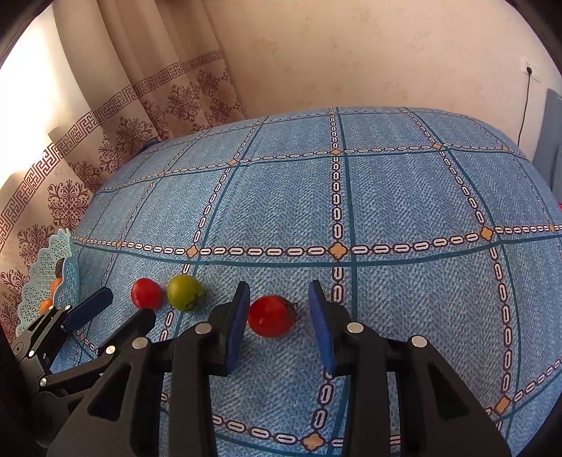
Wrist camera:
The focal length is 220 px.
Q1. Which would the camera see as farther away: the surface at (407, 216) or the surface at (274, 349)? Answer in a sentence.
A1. The more distant is the surface at (407, 216).

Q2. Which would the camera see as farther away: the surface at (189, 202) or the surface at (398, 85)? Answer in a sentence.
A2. The more distant is the surface at (398, 85).

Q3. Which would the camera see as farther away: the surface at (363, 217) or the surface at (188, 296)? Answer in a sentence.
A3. The more distant is the surface at (363, 217).

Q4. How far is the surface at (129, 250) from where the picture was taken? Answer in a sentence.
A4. Its depth is about 0.208 m.

